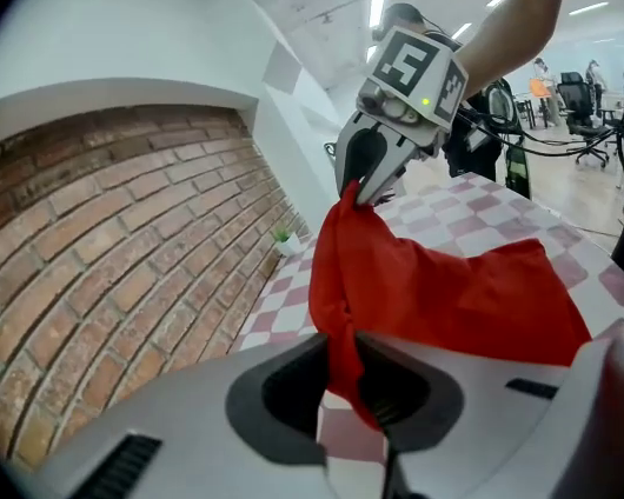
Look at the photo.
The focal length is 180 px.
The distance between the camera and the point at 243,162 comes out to 707 millimetres.
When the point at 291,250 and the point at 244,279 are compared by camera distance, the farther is the point at 291,250.
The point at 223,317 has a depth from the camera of 443 millimetres.
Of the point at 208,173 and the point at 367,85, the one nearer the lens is the point at 367,85.
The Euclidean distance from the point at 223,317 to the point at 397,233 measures 514 millimetres.
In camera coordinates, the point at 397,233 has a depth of 437 millimetres.
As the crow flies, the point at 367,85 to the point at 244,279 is 554 millimetres.
